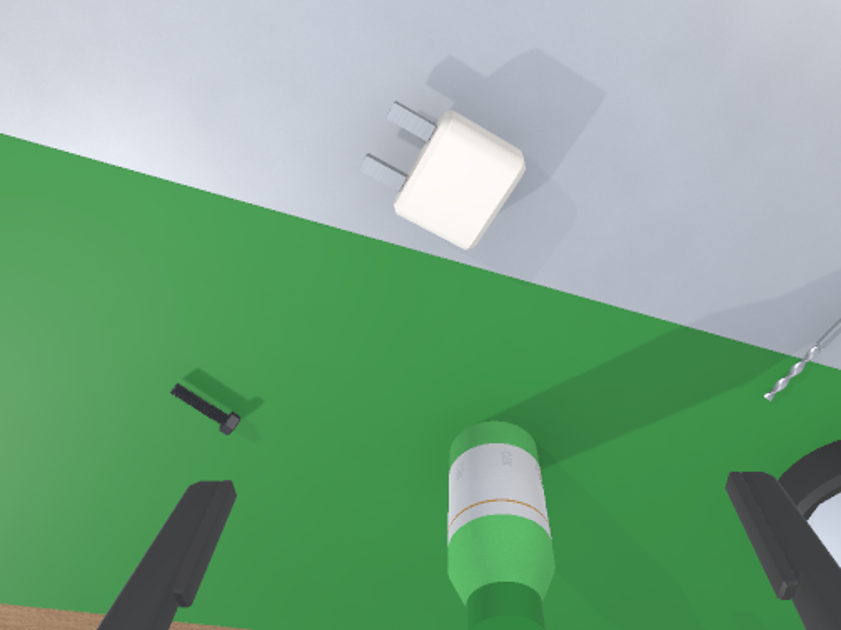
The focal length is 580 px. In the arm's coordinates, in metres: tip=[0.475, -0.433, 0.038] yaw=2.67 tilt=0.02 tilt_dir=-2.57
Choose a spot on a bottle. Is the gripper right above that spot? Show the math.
Bottle: pixel (499, 540)
Where the gripper would land: (468, 234)
Offset right in the picture ≈ 0.008 m
Offset up in the picture ≈ -0.113 m
Picture right, in the arm's axes = (cos(yaw), sin(yaw)) = (cos(2.67), sin(2.67)) = (-0.891, 0.454)
Picture up, in the arm's axes = (-sin(yaw), cos(yaw)) = (-0.454, -0.891)
Move = offset right · picture right + offset up · picture up = 0.008 · (-0.891, 0.454) + (-0.113) · (-0.454, -0.891) = (0.044, 0.104) m
Target = tip + move = (0.475, -0.433) + (0.044, 0.104) = (0.519, -0.329) m
Length of the move = √(0.044² + 0.104²) = 0.113 m
Lined up (within 0.02 m)? 0.113 ≥ 0.02, so no
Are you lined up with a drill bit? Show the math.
Drill bit: pixel (823, 342)
Where the gripper would land: (468, 234)
Offset right in the picture ≈ 0.158 m
Offset up in the picture ≈ -0.067 m
Picture right, in the arm's axes = (cos(yaw), sin(yaw)) = (cos(2.67), sin(2.67)) = (-0.891, 0.454)
Picture up, in the arm's axes = (-sin(yaw), cos(yaw)) = (-0.454, -0.891)
Move = offset right · picture right + offset up · picture up = 0.158 · (-0.891, 0.454) + (-0.067) · (-0.454, -0.891) = (-0.110, 0.131) m
Target = tip + move = (0.475, -0.433) + (-0.110, 0.131) = (0.365, -0.302) m
Length of the move = √((-0.110)² + 0.131²) = 0.171 m
Lined up (within 0.02 m)? 0.171 ≥ 0.02, so no
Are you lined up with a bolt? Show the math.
Bolt: pixel (207, 409)
Where the gripper would land: (468, 234)
Offset right in the picture ≈ -0.125 m
Offset up in the picture ≈ -0.093 m
Picture right, in the arm's axes = (cos(yaw), sin(yaw)) = (cos(2.67), sin(2.67)) = (-0.891, 0.454)
Picture up, in the arm's axes = (-sin(yaw), cos(yaw)) = (-0.454, -0.891)
Move = offset right · picture right + offset up · picture up = -0.125 · (-0.891, 0.454) + (-0.093) · (-0.454, -0.891) = (0.154, 0.026) m
Target = tip + move = (0.475, -0.433) + (0.154, 0.026) = (0.629, -0.407) m
Length of the move = √(0.154² + 0.026²) = 0.156 m
Lined up (within 0.02 m)? 0.156 ≥ 0.02, so no
